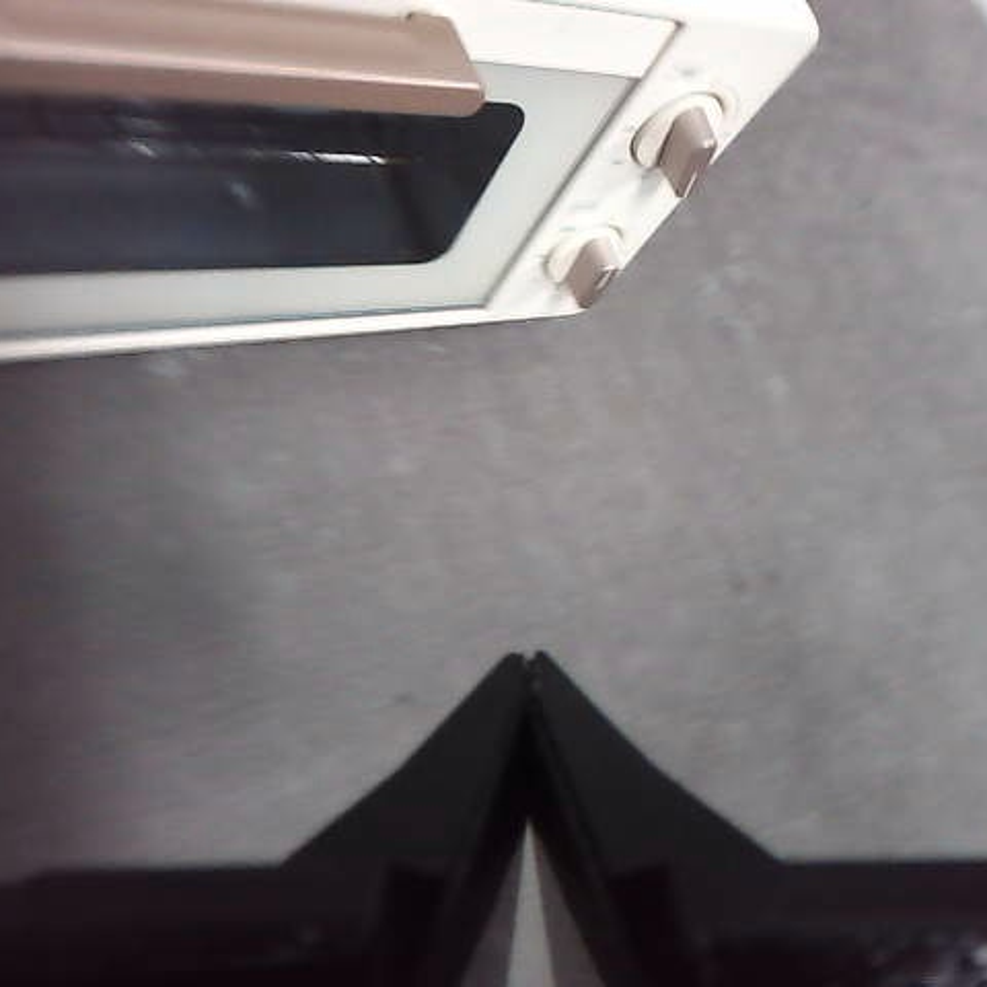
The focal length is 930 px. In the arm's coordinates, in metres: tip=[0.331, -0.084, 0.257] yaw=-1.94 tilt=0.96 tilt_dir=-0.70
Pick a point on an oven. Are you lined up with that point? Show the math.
Oven: at (266, 186)
Spot straight below the gripper: (225, 920)
Error right in the picture ≈ -0.038 m (as if seen from straight overhead; perspective puts the point's pixel right of the landing spot)
Error up in the picture ≈ 0.212 m
Picture right, in the arm's axes = (cos(yaw), sin(yaw)) = (cos(-1.94), sin(-1.94)) = (-0.361, -0.933)
Picture up, in the arm's axes = (-sin(yaw), cos(yaw)) = (0.933, -0.361)
Move = error right × picture right + error up × picture up = -0.038 × (-0.361, -0.933) + 0.212 × (0.933, -0.361) = (0.212, -0.041) m
Goal = tip + move = (0.331, -0.084) + (0.212, -0.041) = (0.543, -0.125) m
Distance to move = √(0.212² + (-0.041)²) = 0.216 m
Lined up (within 0.02 m)? 0.216 ≥ 0.02, so no
